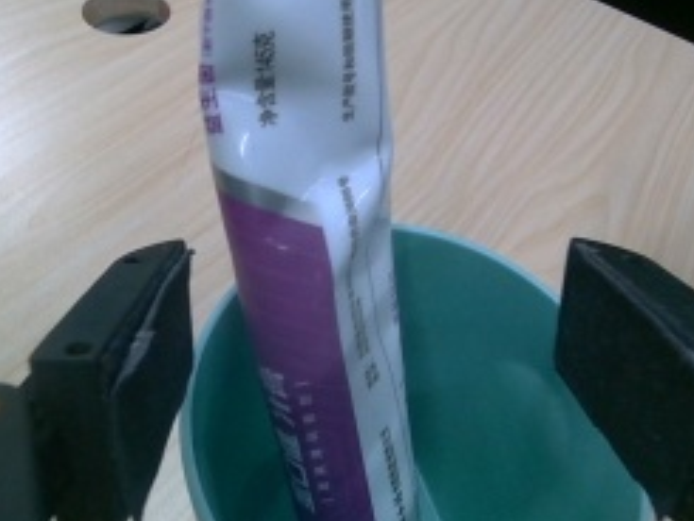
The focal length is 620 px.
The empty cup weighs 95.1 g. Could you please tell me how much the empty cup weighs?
95.1 g
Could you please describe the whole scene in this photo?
A long purple-and-white packet with printed Chinese text stands in a teal, round, cup-like container on a light wood-grain surface. Two dark gripper fingers are visible at the left and right sides. There is also a round hole in the surface near the top left.
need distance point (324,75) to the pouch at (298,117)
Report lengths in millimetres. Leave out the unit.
8
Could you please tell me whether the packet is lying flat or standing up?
It is standing up, leaning slightly.
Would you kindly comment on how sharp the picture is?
The picture is somewhat soft and grainy, so the smaller print is hard to read.
